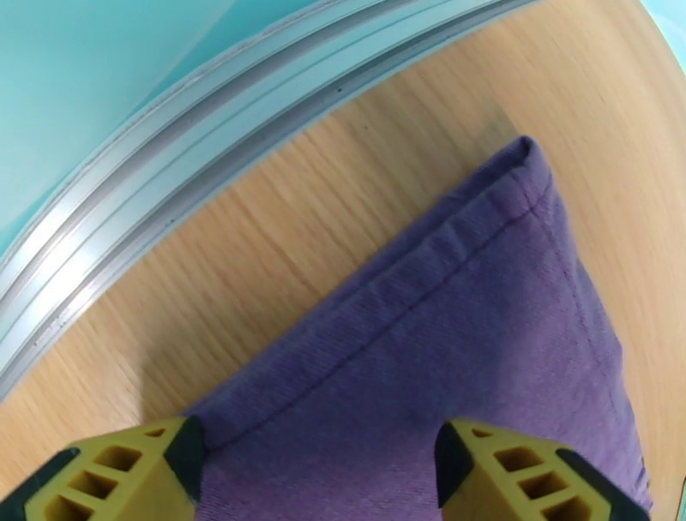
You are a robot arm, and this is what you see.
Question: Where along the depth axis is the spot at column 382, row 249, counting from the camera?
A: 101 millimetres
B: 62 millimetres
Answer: A

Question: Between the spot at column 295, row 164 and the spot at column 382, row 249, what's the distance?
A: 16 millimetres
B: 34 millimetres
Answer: B

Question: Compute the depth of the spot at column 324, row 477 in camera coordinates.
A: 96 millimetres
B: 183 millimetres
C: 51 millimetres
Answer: A

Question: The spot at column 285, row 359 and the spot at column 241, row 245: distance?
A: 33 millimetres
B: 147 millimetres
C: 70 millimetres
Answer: A

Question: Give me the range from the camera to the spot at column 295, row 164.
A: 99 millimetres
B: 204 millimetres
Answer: A

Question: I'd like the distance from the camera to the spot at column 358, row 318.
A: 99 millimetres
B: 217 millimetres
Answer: A

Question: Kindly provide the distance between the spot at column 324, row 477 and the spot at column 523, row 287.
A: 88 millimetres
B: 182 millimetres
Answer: A

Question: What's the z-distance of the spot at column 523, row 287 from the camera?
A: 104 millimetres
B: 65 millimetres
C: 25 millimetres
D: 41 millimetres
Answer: A

